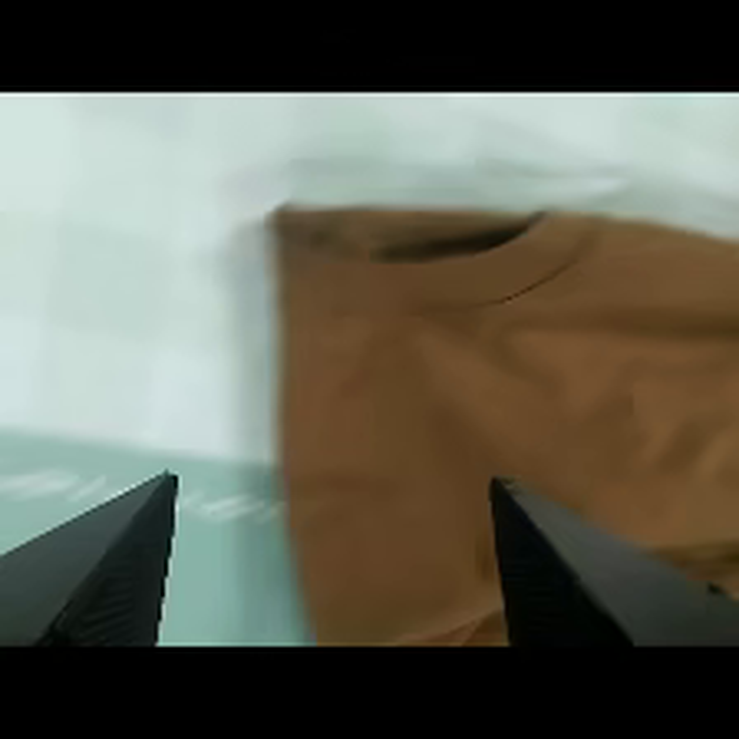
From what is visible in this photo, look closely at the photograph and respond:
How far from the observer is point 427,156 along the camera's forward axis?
0.327m

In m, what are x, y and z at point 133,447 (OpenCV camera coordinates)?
(-0.075, 0.023, 0.284)

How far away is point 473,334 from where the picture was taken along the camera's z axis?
33.7cm

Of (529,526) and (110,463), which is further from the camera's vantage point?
(110,463)

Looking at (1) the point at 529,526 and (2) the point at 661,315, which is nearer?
(1) the point at 529,526

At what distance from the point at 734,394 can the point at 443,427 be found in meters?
0.174

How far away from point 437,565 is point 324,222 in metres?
0.148

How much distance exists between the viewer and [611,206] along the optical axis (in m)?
0.368

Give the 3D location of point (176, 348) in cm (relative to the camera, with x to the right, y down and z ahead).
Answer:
(-6.1, -1.2, 28.8)

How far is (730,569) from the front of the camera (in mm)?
396

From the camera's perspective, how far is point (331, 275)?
1.021ft

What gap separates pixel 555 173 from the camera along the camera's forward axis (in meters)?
0.353

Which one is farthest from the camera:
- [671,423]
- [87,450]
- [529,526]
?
[671,423]

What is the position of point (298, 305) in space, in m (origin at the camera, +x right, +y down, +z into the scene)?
(-0.018, -0.030, 0.308)

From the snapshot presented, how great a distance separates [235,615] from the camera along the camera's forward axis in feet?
1.000

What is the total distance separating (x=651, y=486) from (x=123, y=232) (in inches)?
10.52

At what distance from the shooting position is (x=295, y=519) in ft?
1.020

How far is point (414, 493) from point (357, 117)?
6.03 inches

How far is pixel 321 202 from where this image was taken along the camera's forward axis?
0.308 metres

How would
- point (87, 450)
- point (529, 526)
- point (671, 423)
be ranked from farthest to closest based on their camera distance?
point (671, 423) → point (87, 450) → point (529, 526)

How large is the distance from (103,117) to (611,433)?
25.7 centimetres

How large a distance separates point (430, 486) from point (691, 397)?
0.154 metres
